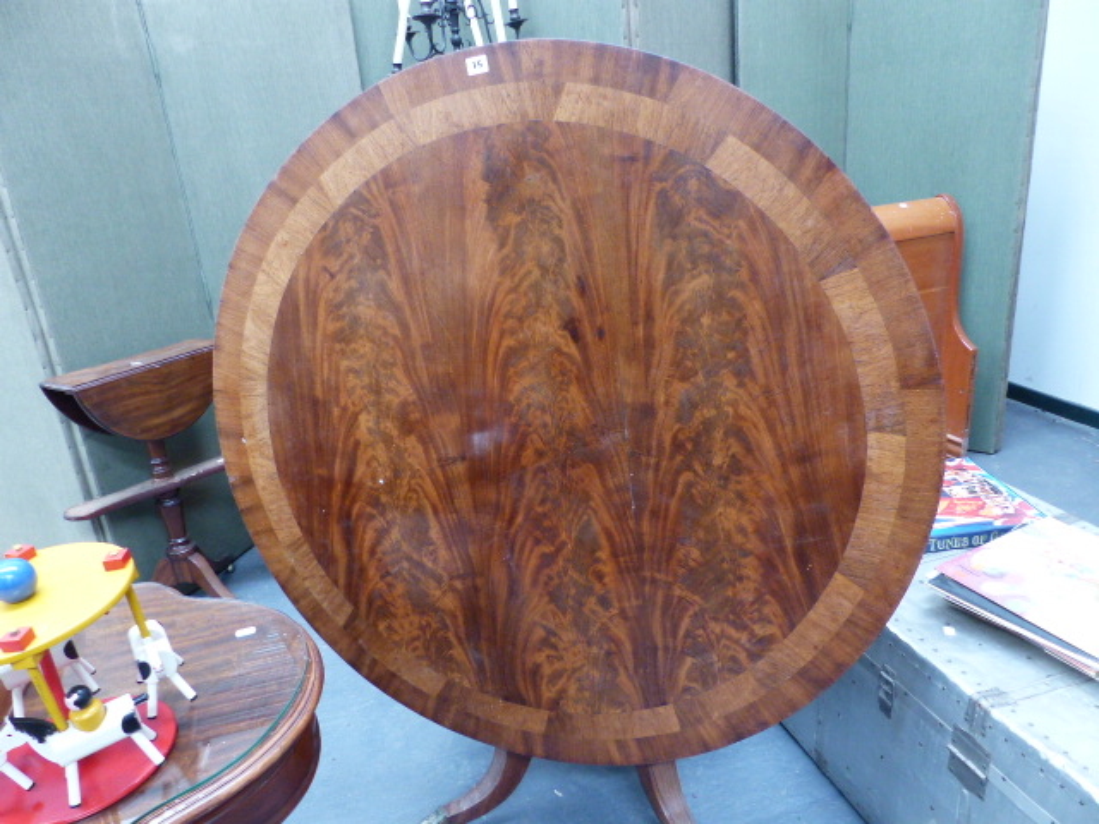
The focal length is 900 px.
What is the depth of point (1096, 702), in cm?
105.9
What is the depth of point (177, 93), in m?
2.163
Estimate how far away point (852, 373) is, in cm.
95.9
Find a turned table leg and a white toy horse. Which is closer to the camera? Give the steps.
Turned table leg: pixel (179, 538), depth ≈ 210.8 cm
White toy horse: pixel (85, 733), depth ≈ 88.0 cm
Comparison: 88.0 < 210.8
Answer: white toy horse
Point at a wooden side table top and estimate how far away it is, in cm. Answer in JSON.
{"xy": [139, 392], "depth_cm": 188.0}
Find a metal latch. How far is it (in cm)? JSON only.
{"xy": [969, 761], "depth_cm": 111.4}
